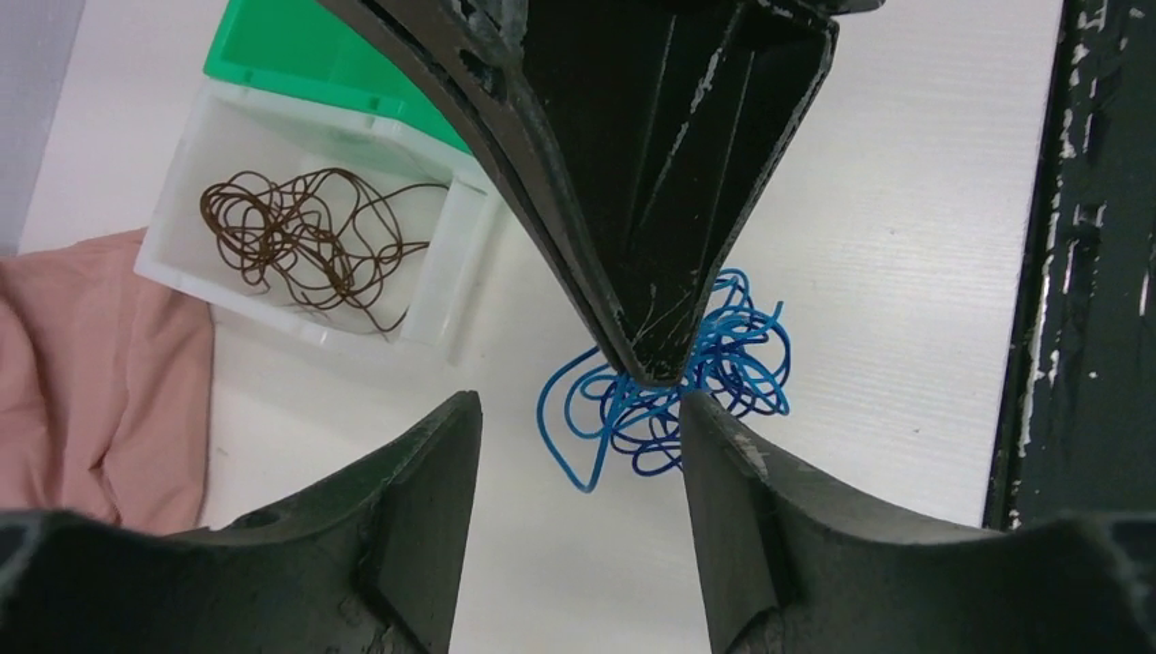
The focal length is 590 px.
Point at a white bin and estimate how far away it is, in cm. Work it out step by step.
Pixel: (274, 135)
Edges: (171, 167), (474, 275)
Span in pixels = sqrt((474 - 171)^2 + (275 - 167)^2) = 322 px
Real span ≈ 18.5 cm
Distance from the camera = focal length * real span / span in pixels = 590 * 18.5 / 322 = 33.9 cm
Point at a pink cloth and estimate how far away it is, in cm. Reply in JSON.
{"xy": [107, 337], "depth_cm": 40.7}
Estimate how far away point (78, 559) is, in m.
0.03
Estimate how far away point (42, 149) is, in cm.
48.8
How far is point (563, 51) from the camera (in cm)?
9.3
